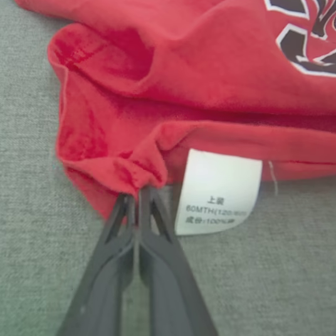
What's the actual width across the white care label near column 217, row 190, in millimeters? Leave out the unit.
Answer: 29
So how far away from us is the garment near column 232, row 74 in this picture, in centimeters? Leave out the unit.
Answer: 12.9
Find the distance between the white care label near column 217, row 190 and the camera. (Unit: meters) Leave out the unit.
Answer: 0.112
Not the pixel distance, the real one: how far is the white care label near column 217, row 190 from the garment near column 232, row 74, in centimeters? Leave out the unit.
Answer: 5.4
